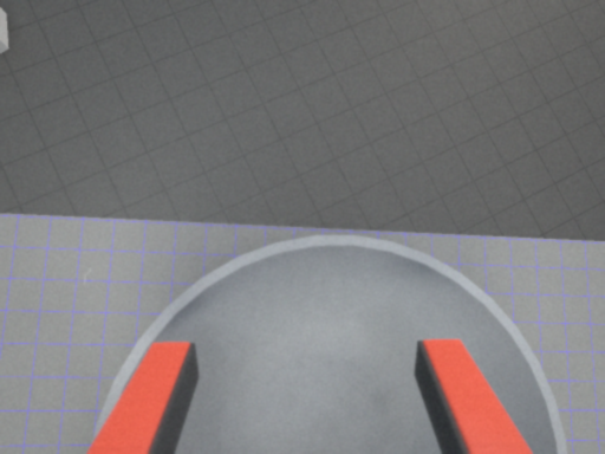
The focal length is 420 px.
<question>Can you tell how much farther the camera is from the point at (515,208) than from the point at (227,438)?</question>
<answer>31 millimeters</answer>
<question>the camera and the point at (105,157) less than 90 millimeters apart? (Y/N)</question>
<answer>N</answer>
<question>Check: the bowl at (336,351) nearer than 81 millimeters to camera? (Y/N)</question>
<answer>N</answer>
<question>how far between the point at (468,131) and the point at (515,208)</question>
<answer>39 millimeters</answer>
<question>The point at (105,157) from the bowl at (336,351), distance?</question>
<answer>115 millimeters</answer>
